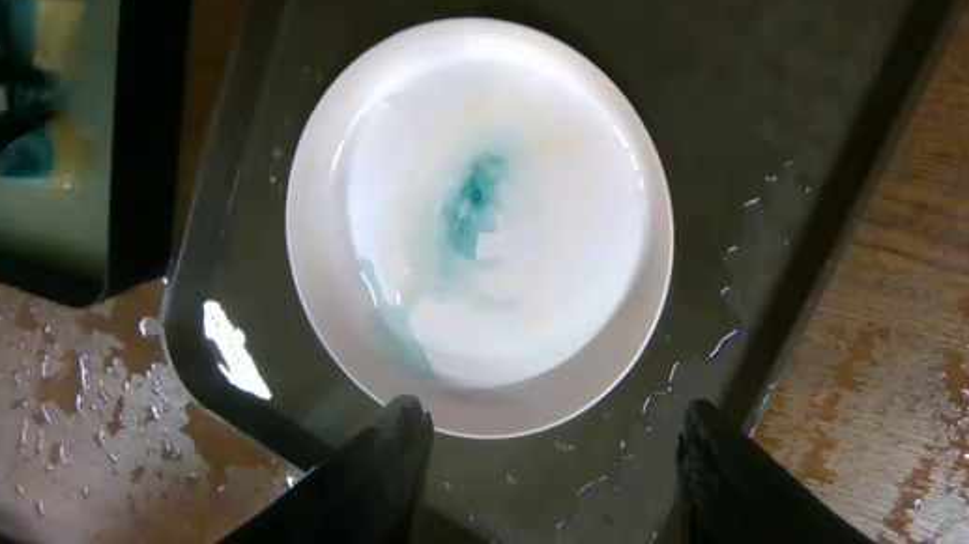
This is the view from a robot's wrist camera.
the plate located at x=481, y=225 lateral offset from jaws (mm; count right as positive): -33
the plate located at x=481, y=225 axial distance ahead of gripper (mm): 187
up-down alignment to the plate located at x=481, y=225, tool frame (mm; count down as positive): 57
